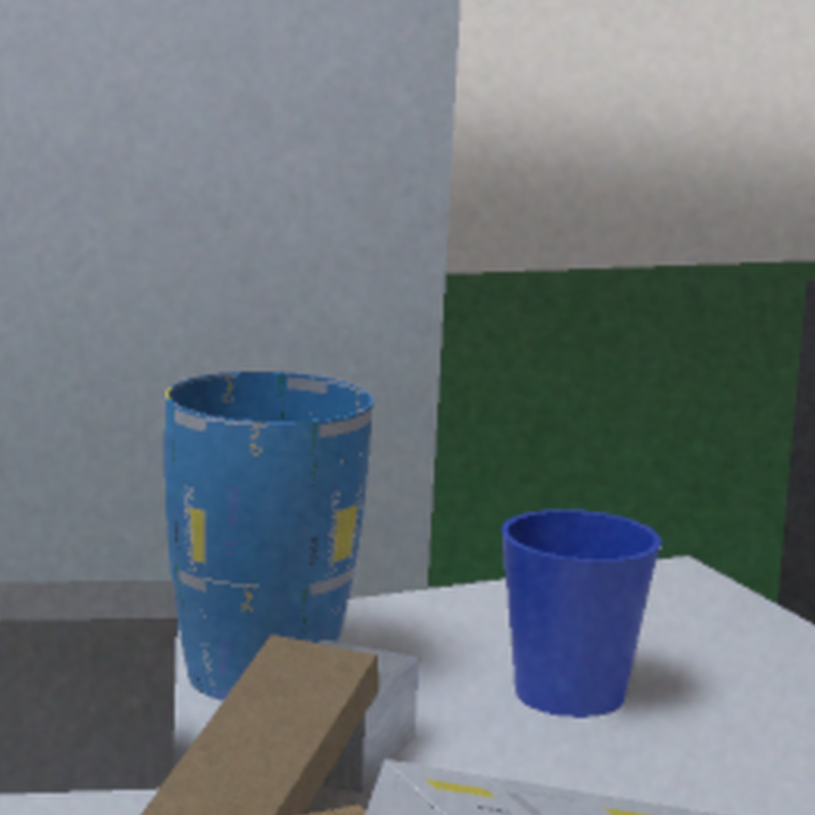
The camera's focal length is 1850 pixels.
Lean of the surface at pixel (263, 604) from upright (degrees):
8
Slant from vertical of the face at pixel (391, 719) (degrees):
0
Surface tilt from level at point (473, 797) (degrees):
18
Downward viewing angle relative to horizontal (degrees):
14
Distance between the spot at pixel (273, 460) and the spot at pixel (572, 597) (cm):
15.5
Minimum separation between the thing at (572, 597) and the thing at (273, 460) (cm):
6.8
